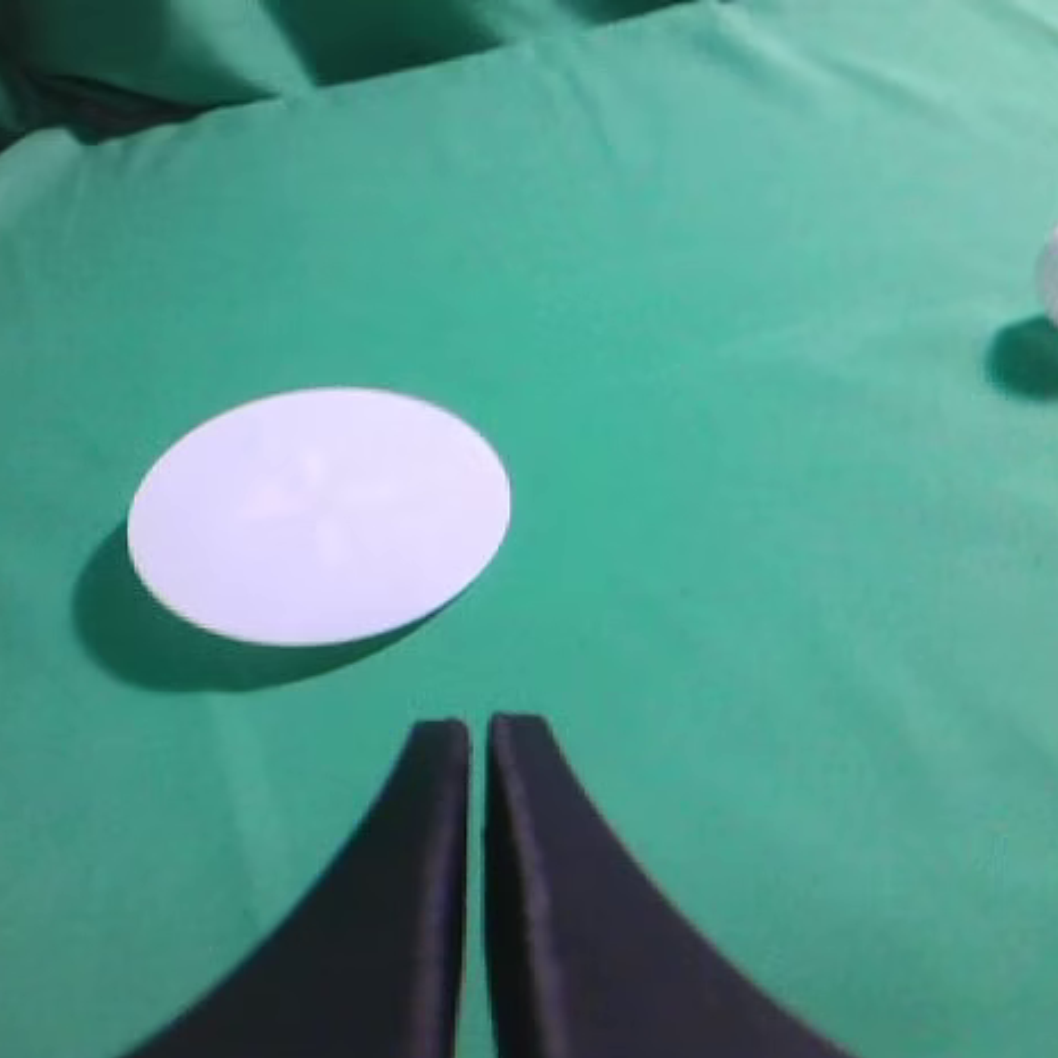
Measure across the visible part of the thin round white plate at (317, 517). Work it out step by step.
Real size ≈ 11.7 cm
Edges: (130, 517), (508, 517)
Size in the image = 508 − 130 = 378 px
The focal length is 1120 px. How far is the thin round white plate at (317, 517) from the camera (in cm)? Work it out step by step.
Distance = focal length × real size / size in the image = 1120 × 11.7 / 378 = 34.7 cm
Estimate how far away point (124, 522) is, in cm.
37.3
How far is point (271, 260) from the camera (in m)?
0.507
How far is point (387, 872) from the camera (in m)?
0.085
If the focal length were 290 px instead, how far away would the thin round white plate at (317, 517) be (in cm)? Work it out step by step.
Distance = focal length × real size / size in the image = 290 × 11.7 / 378 = 9.0 cm
